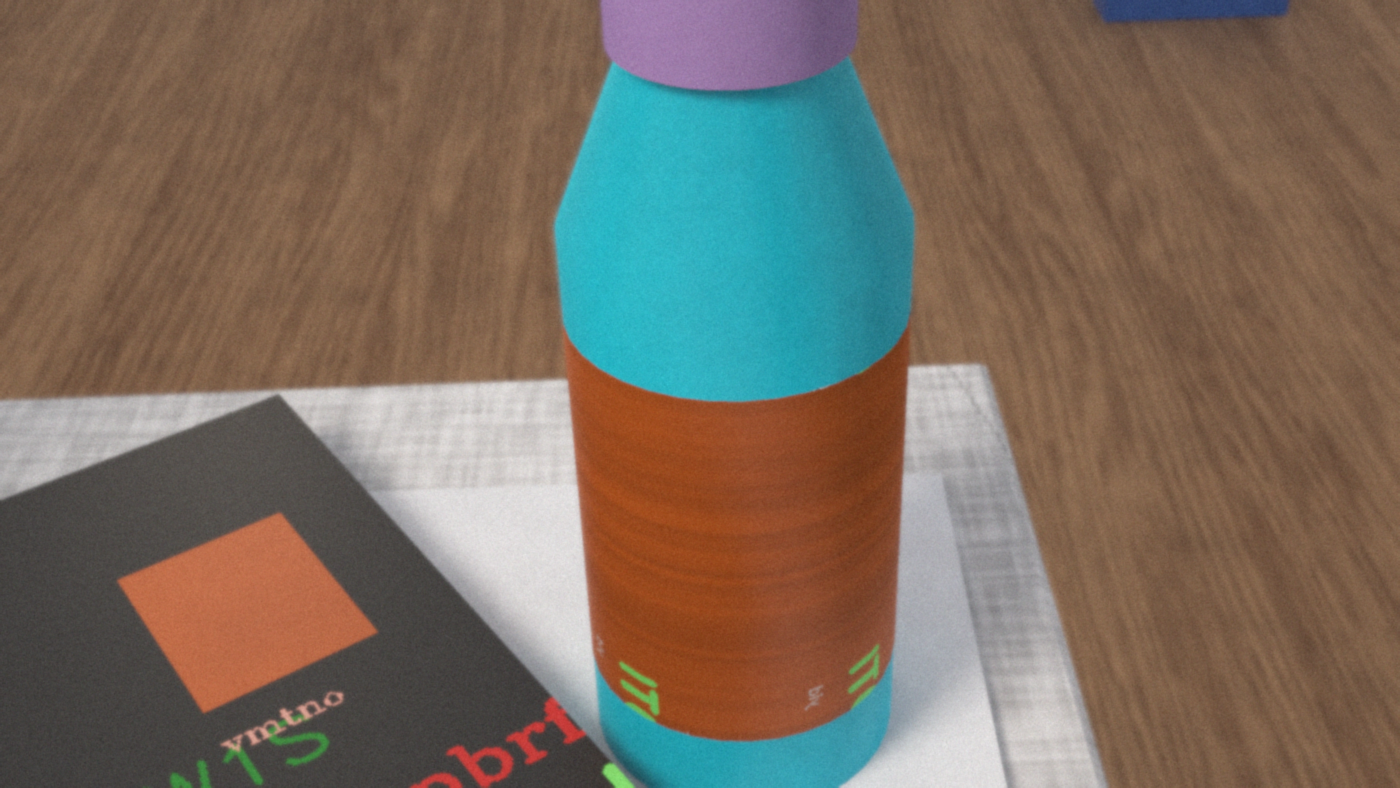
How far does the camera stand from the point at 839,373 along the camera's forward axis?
0.203 metres

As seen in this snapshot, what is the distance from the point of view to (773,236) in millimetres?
192

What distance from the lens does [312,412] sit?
33.4cm

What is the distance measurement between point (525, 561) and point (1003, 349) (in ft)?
4.791

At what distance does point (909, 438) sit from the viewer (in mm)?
321

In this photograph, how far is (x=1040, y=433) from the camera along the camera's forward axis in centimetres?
159.0

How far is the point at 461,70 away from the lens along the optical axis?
7.592ft

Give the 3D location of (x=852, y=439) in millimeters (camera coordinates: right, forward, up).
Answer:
(19, 210, -6)

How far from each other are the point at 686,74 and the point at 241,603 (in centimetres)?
12.6

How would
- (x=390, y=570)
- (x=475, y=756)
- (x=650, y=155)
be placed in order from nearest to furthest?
(x=650, y=155) → (x=475, y=756) → (x=390, y=570)

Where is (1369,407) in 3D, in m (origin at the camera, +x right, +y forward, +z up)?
(0.643, 1.608, -0.013)

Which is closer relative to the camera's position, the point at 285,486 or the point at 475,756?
the point at 475,756

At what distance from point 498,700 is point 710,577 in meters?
0.047

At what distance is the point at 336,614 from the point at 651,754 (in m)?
0.056

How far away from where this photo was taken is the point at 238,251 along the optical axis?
1.920m

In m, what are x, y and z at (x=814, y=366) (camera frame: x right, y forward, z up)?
(0.014, 0.200, 0.003)

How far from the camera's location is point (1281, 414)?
1.603 m

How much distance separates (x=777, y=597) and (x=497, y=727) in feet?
0.164

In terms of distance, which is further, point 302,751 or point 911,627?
point 911,627

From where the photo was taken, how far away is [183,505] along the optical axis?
0.937ft

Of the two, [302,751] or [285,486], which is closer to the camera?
[302,751]

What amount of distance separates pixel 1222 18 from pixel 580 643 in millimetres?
2315

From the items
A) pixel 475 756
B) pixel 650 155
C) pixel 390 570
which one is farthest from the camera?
pixel 390 570
